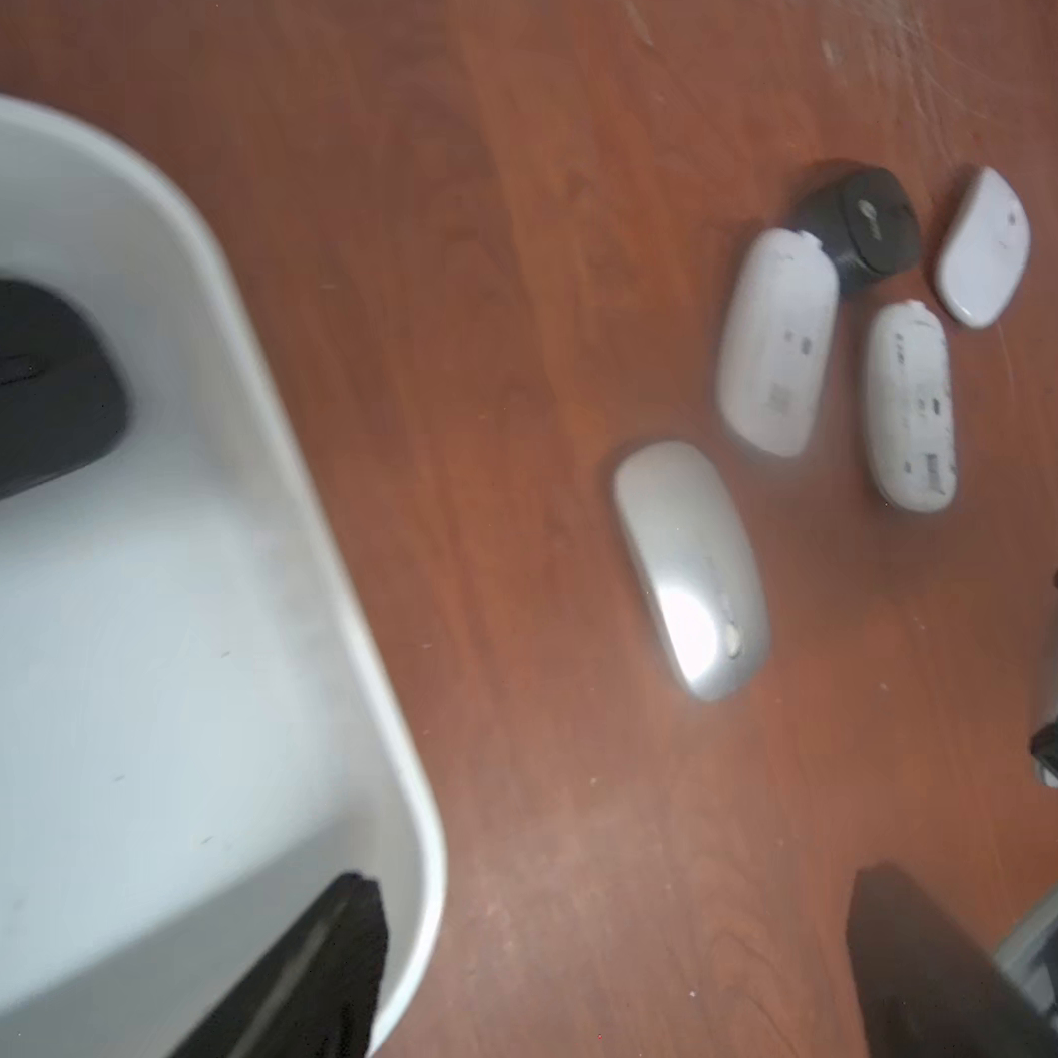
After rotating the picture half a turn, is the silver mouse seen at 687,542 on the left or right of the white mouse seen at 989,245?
Right

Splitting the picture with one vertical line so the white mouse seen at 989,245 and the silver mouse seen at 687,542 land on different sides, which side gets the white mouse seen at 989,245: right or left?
Right

